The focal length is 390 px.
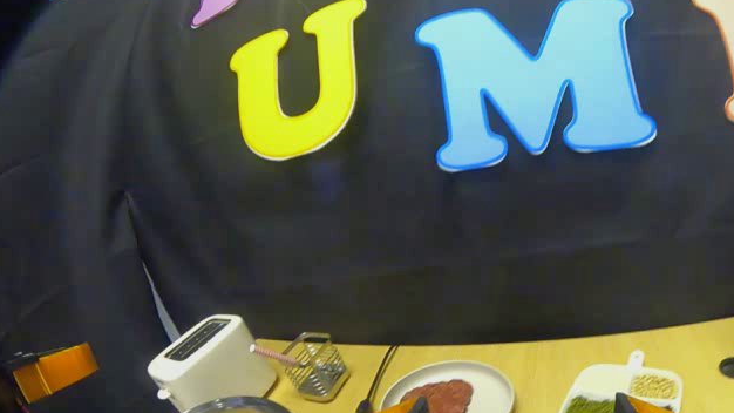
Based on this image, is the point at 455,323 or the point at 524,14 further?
the point at 455,323

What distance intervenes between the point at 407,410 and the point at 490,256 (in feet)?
1.683

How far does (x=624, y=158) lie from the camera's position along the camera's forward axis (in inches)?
18.08

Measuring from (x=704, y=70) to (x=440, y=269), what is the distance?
0.589 m

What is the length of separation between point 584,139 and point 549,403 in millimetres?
454

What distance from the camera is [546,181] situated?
1.720 ft

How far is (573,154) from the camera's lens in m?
0.495

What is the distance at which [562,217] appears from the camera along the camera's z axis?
52.6cm

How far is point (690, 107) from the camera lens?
0.390m

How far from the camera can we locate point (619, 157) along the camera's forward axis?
0.463 meters

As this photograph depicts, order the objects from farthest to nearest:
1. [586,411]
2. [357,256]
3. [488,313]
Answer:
1. [357,256]
2. [488,313]
3. [586,411]

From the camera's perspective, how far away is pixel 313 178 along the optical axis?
0.706m

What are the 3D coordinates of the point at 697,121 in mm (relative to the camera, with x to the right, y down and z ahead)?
(468, -170, 388)

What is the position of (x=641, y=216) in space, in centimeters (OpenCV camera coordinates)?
(41.7, 0.9, 46.4)

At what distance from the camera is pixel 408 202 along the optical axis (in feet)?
2.087

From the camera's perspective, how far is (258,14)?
68.0 centimetres

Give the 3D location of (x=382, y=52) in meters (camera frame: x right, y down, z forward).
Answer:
(0.004, -0.290, 0.590)

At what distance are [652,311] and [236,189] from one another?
2.884ft

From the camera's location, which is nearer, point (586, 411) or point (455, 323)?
point (586, 411)

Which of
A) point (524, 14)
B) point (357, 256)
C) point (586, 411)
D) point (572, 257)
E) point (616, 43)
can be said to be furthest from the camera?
point (357, 256)

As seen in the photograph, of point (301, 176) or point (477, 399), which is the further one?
point (301, 176)

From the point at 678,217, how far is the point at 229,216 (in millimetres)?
893

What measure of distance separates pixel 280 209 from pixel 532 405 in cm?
60.7
